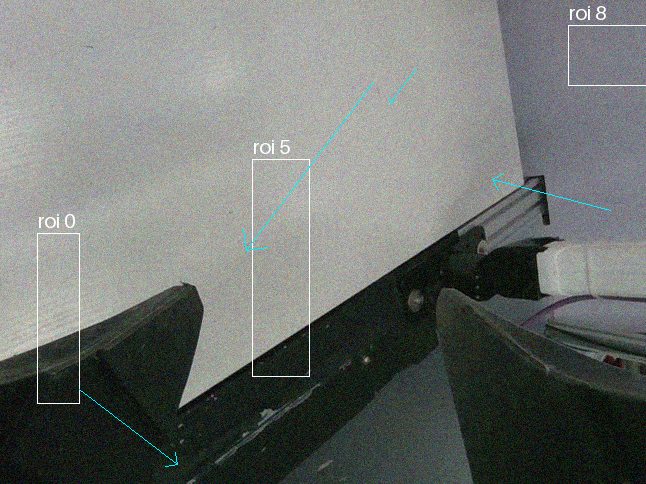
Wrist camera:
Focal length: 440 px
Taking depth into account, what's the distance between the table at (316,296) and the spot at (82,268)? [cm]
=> About 23.1 centimeters apart.
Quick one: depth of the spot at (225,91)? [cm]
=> The camera is 40.2 centimeters from the spot at (225,91).
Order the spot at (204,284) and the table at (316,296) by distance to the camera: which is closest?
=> The spot at (204,284) is nearer.
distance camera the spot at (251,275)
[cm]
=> 42.9 centimeters.
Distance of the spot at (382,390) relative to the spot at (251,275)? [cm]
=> Close to 24.4 centimeters.
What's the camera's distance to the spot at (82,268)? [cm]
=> The spot at (82,268) sits about 33.8 centimeters away.
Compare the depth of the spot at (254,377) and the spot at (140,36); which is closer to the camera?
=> The spot at (140,36), I think.
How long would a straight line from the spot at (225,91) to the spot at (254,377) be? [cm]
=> Roughly 27.7 centimeters in a straight line.
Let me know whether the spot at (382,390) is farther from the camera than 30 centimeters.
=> yes
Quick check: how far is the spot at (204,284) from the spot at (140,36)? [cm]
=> About 21.3 centimeters apart.
